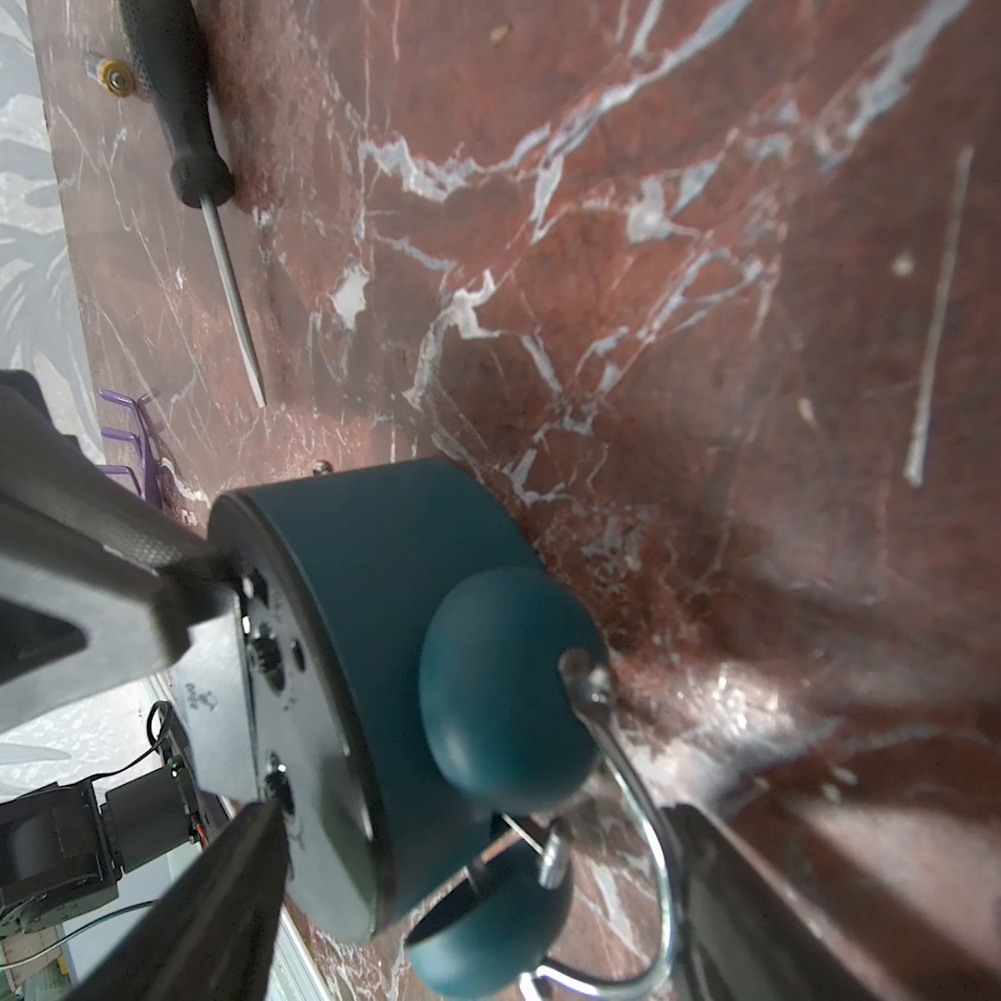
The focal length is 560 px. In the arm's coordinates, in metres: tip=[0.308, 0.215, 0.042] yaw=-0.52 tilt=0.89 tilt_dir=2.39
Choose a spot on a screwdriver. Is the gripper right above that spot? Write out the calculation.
Screwdriver: at (163, 32)
Spot straight below the gripper: (468, 825)
Offset right in the image ≈ -0.186 m
Offset up in the image ≈ 0.168 m
Image right, in the arm's axes = (cos(yaw), sin(yaw)) = (cos(-0.52), sin(-0.52)) = (0.868, -0.497)
Image up, in the arm's axes = (-sin(yaw), cos(yaw)) = (0.497, 0.868)
Move = offset right · image right + offset up · image up = -0.186 · (0.868, -0.497) + 0.168 · (0.497, 0.868) = (-0.078, 0.238) m
Goal = tip + move = (0.308, 0.215) + (-0.078, 0.238) = (0.230, 0.453) m
Length of the move = √((-0.078)² + 0.238²) = 0.250 m
Lined up (within 0.02 m)? 0.250 ≥ 0.02, so no
